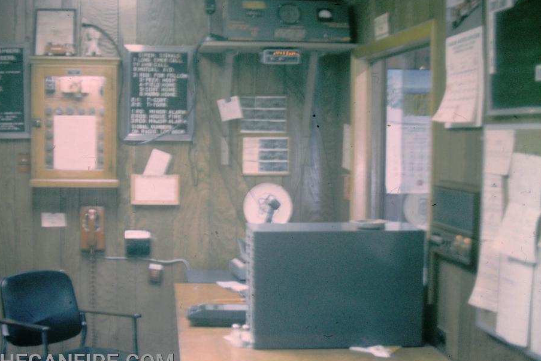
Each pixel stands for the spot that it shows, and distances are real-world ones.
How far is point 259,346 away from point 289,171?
1554 millimetres

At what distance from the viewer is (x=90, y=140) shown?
3327 millimetres

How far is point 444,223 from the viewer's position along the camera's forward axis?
214 cm

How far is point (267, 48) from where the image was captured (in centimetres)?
317

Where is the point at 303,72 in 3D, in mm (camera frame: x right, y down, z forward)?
(188, -616, 3531)

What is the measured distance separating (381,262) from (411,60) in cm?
156

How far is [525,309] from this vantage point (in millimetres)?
1653

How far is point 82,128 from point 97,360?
3.96 ft

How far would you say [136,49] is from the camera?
3402 mm

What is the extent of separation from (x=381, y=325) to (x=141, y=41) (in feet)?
6.84

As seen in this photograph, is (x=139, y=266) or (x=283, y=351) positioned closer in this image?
(x=283, y=351)

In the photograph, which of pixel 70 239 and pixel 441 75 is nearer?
pixel 441 75

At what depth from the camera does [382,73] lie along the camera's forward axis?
3.18 meters

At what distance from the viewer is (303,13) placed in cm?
319

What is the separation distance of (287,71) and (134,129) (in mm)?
923

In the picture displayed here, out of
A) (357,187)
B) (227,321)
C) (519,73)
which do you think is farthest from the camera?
(357,187)

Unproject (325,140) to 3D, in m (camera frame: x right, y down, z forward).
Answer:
(0.32, -0.23, 3.57)

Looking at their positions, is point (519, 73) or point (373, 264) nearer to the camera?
point (519, 73)

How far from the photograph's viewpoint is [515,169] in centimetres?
169

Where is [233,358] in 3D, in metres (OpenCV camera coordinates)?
(-0.12, 0.59, 2.07)

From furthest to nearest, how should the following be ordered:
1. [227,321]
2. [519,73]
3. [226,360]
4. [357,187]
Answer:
[357,187] → [227,321] → [226,360] → [519,73]

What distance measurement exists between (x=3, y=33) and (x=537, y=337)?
301 centimetres

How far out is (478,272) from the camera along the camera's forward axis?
191cm
